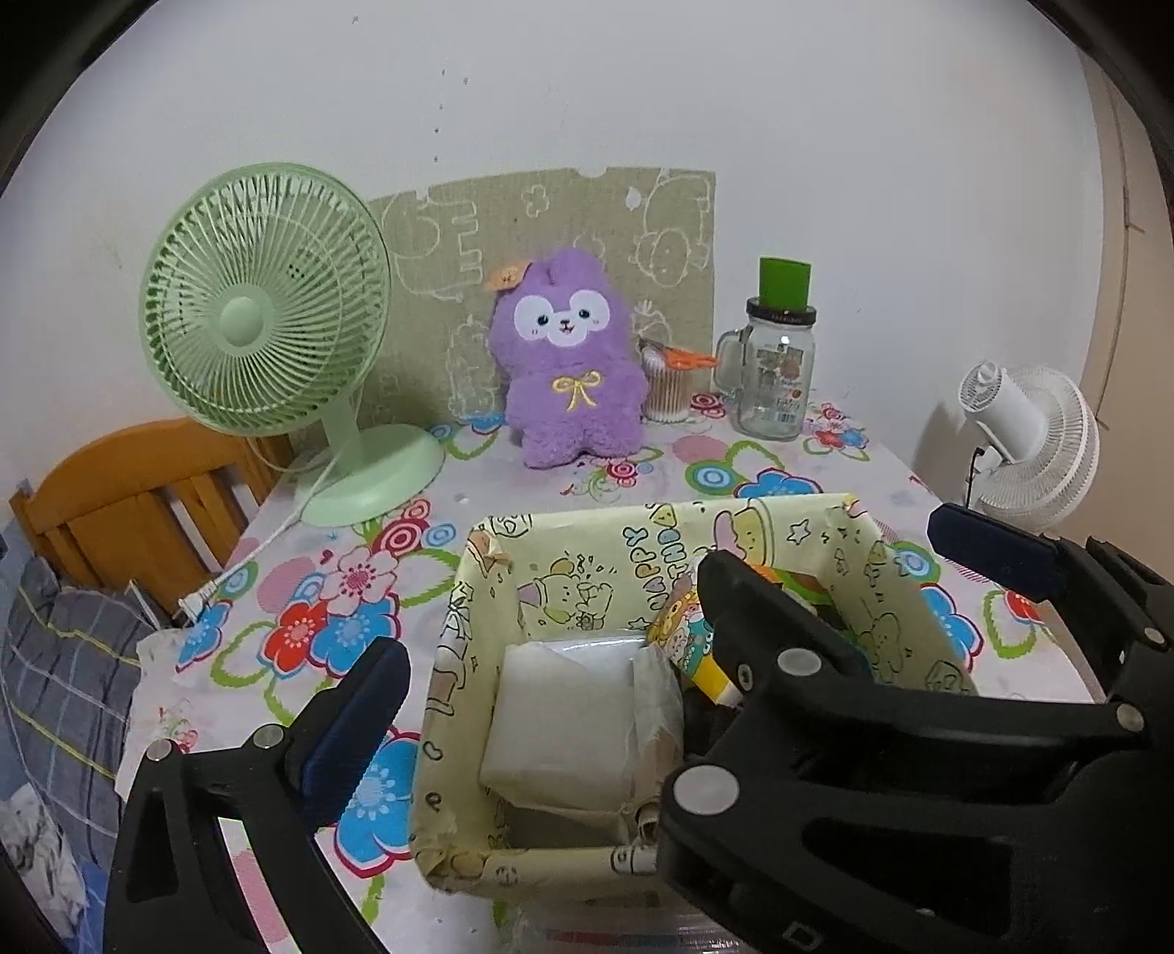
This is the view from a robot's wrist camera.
If the image were mirrored left-to-right, which side would the purple plush be on relative to the green desk fan, left or right?
Answer:
Left.
Which of the green desk fan or the purple plush would a right-to-left scan of the image pass over second?
Answer:
The green desk fan.
Would the green desk fan need a longer hook than the purple plush to pull it in to the camera?
Answer:
No.
